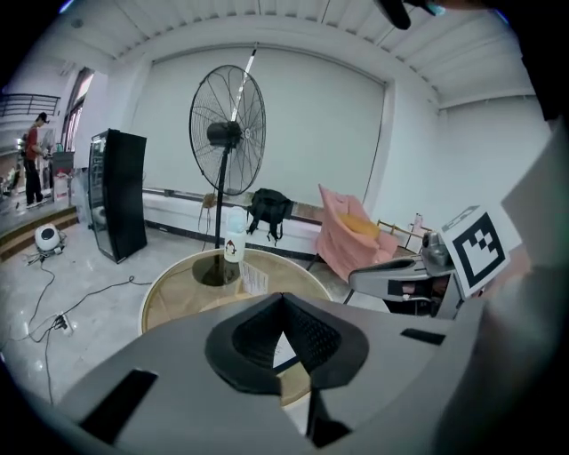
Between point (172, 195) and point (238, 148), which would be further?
point (172, 195)

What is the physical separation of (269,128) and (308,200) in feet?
3.07

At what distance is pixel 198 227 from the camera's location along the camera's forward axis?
138.8cm

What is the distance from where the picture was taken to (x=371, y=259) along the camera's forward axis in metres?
0.77

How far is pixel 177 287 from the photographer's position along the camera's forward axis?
14.41 inches

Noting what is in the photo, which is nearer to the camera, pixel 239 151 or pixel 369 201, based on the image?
pixel 239 151

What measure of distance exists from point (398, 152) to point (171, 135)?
9.213 feet

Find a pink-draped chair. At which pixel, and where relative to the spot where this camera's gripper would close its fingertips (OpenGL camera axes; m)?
(348, 234), offset (0.444, 0.011, -0.761)

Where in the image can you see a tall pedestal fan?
(228, 133)

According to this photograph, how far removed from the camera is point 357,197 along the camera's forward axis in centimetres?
154.8

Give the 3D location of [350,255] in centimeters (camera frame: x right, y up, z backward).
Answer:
(49.0, -19.8, -89.4)

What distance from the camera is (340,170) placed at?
4.714 feet

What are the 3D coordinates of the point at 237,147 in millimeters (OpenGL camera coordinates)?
(-302, 542, -803)

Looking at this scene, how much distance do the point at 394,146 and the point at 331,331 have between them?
1.95m

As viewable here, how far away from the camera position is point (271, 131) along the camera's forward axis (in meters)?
1.29

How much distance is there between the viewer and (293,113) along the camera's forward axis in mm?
1217

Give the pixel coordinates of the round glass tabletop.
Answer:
[169,300]

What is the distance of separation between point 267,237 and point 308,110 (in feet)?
4.98

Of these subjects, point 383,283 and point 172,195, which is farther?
point 172,195

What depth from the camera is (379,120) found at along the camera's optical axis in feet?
3.98

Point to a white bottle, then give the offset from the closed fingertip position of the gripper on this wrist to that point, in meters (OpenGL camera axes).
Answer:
(234, 242), offset (-0.194, -0.001, -0.387)
